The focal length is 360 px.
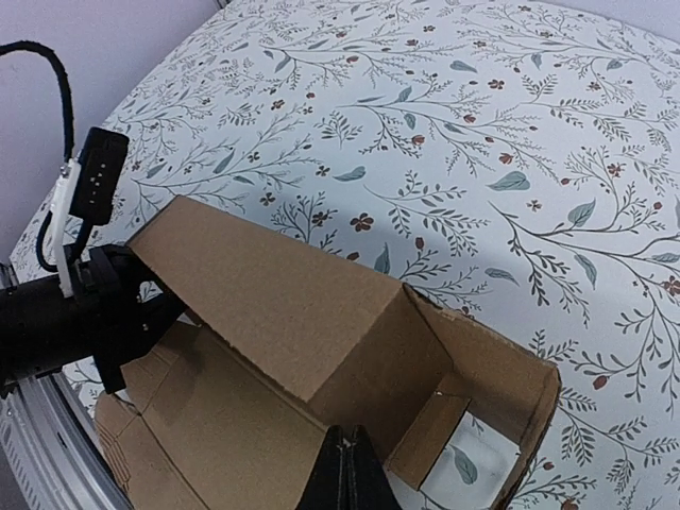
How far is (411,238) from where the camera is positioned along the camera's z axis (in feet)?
0.849

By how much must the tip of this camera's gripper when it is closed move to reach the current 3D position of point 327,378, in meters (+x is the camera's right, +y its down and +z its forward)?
(-0.005, -0.017, 0.005)

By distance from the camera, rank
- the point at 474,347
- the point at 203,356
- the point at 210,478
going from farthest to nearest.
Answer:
1. the point at 203,356
2. the point at 210,478
3. the point at 474,347

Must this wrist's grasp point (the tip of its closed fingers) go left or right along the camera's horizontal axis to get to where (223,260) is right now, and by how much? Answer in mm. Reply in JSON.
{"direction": "left", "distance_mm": 52}

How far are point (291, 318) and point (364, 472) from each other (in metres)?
0.057

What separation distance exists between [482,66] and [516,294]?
0.823 feet

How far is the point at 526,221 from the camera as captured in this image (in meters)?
0.239

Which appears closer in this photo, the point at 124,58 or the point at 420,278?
the point at 420,278

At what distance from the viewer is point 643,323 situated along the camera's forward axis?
180 mm

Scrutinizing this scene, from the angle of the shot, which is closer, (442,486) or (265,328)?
(265,328)

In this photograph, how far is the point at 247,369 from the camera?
218 millimetres

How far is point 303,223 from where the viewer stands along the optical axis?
0.956 feet

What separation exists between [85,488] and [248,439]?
210mm

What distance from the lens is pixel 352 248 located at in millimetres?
269

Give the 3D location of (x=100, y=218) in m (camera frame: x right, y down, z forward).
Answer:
(-0.136, -0.019, 0.172)

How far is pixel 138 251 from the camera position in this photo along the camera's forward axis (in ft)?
0.625

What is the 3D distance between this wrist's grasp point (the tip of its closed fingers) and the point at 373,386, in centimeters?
2.1

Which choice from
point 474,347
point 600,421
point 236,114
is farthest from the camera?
point 236,114

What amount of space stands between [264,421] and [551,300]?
198 millimetres

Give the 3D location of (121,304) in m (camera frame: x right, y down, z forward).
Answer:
(-0.122, 0.029, 0.175)

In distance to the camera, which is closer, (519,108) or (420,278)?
(420,278)

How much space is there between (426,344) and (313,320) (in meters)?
0.040

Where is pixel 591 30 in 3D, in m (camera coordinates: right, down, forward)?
(0.313, -0.279, 0.318)

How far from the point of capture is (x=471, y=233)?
248mm

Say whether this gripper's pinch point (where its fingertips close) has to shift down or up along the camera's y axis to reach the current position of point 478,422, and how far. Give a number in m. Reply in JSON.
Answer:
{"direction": "down", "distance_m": 0.048}

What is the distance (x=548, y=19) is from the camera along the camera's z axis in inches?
13.54

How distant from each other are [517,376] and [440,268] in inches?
5.74
